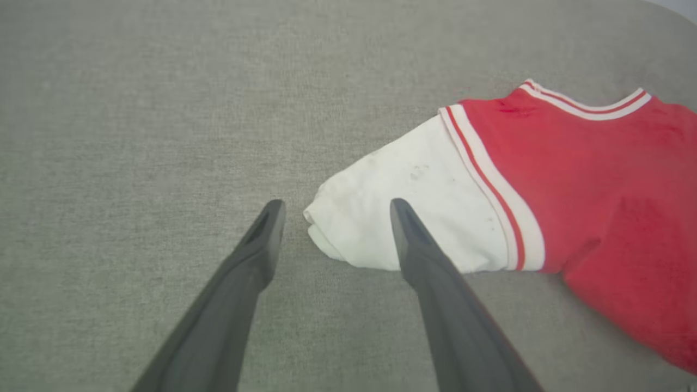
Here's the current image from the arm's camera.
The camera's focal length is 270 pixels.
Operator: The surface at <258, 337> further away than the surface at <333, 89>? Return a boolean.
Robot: False
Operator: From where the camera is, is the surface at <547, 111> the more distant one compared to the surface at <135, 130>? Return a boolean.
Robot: True
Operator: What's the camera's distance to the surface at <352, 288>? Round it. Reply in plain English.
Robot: Estimated at 6 in.
